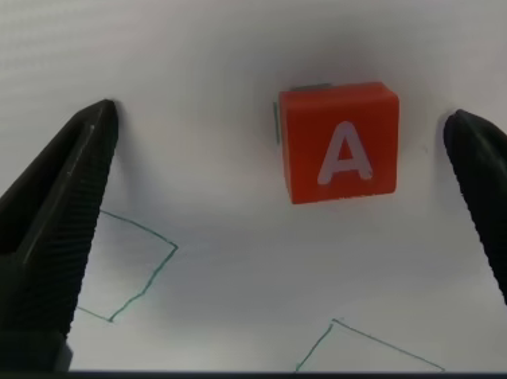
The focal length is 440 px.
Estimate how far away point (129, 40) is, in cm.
11.6
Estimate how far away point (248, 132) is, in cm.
12.8
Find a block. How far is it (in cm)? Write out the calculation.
Pixel: (340, 118)
Opposite edges: (282, 148), (397, 136)
Apparent size = sqrt((397 - 282)**2 + (148 - 136)**2) = 116 px
Real size ~ 3.1 cm
Depth = focal length * real size / apparent size = 440 * 3.1 / 116 = 11.8 cm
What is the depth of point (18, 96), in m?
0.120
